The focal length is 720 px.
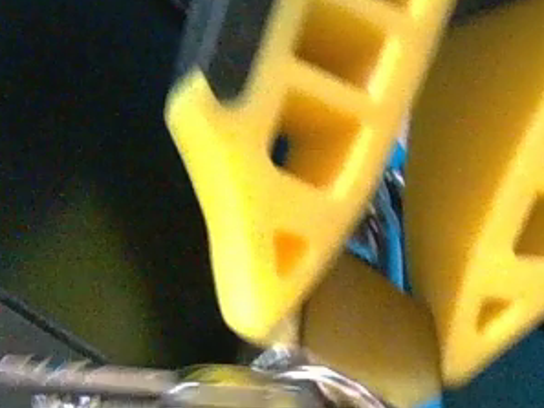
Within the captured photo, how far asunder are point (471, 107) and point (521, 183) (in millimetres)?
19

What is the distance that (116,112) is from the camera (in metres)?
0.129

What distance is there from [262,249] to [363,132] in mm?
19

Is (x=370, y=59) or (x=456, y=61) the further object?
(x=456, y=61)

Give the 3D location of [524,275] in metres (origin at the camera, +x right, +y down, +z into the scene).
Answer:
(0.036, 0.010, 0.100)

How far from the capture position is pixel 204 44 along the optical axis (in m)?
0.082

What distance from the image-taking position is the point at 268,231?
3.57 inches

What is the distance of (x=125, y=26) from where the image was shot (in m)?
0.138

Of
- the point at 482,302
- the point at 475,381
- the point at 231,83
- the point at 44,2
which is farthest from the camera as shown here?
the point at 475,381

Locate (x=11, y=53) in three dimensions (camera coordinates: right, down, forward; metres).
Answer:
(-0.043, -0.025, 0.123)

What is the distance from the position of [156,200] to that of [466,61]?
0.058 meters

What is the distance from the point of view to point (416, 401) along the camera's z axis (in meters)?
0.100

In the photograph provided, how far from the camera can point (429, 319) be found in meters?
0.109

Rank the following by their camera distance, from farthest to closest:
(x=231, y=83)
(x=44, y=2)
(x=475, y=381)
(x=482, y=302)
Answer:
1. (x=475, y=381)
2. (x=44, y=2)
3. (x=482, y=302)
4. (x=231, y=83)

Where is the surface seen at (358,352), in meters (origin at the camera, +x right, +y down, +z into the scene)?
(0.012, 0.021, 0.099)

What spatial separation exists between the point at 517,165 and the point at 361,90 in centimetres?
2.5

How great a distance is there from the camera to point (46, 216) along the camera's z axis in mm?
115

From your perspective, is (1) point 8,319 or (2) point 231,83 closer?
(2) point 231,83

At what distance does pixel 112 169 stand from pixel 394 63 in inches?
2.30

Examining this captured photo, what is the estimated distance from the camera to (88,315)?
11.2 centimetres

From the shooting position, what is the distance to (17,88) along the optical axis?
12.1 cm

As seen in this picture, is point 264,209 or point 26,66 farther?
point 26,66
